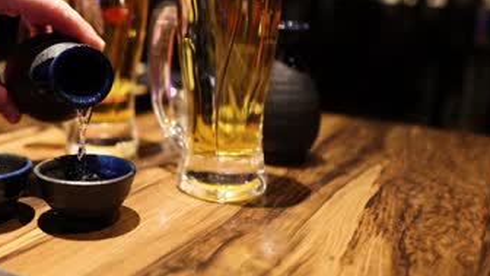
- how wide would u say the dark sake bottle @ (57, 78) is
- I'd put it at 2.8 in.
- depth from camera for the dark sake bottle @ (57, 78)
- Close to 22.3 in.
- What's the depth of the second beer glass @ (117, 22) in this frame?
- The camera is 28.0 in from the second beer glass @ (117, 22).
